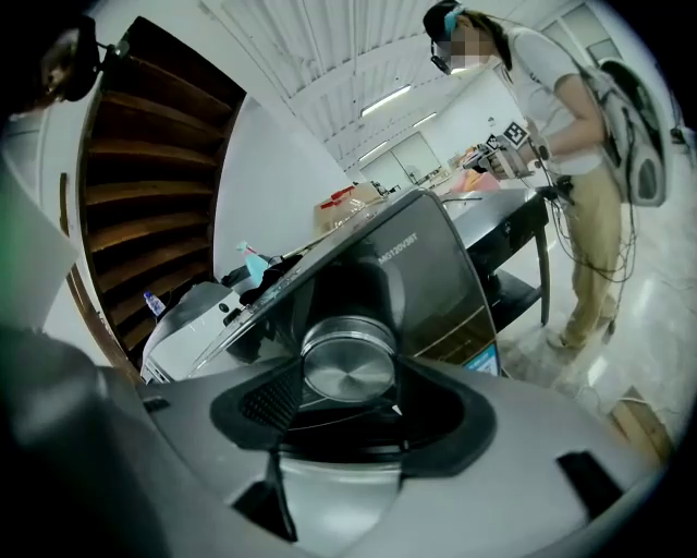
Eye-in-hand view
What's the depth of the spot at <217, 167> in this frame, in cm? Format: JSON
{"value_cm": 117.7}
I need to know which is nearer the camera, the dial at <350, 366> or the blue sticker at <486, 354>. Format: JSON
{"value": "dial"}
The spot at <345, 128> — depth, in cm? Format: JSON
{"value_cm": 310.1}
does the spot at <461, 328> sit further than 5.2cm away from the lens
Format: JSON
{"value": true}
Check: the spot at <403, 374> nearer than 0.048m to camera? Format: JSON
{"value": false}
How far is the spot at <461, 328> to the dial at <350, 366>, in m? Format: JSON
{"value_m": 0.084}
